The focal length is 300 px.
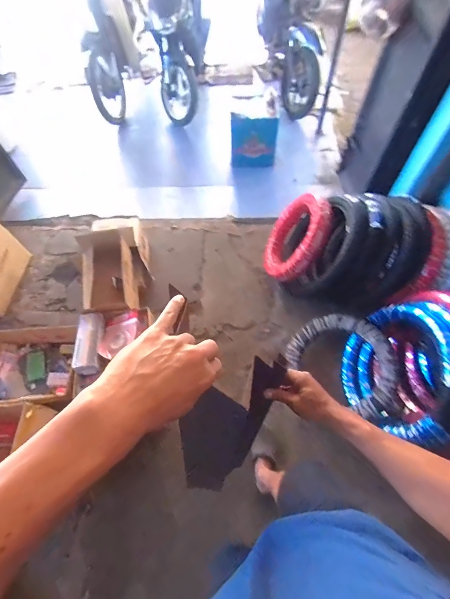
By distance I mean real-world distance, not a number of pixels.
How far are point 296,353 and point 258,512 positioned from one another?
0.699m

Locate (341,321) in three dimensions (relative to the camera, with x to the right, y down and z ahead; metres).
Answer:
(0.550, 0.106, 1.406)

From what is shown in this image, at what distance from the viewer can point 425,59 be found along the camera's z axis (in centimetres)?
129.9

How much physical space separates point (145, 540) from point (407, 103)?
7.696 ft

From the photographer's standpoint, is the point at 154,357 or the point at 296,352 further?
the point at 296,352

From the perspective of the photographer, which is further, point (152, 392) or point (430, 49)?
point (430, 49)

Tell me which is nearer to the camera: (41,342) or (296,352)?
(296,352)

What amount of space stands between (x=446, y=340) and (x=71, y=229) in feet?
7.283

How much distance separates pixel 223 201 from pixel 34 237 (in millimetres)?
1364

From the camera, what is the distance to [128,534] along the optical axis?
1.303 metres

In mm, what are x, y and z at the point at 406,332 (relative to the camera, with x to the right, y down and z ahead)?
(902, 162, 1481)

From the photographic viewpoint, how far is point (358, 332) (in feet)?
4.323

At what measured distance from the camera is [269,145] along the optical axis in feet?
7.572

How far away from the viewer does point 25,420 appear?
1079 mm

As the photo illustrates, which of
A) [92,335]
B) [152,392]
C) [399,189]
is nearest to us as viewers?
[152,392]

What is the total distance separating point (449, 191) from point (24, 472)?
1.714 metres

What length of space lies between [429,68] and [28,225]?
7.943 ft

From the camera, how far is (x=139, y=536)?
1.296 m

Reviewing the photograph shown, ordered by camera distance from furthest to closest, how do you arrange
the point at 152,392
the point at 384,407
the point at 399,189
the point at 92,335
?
the point at 399,189 > the point at 92,335 > the point at 384,407 > the point at 152,392

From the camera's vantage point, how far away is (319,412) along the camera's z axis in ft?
1.660

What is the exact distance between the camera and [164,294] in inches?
73.51

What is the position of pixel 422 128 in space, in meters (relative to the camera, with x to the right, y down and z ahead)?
(0.993, -0.858, 1.492)

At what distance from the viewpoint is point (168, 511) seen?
130.6 cm
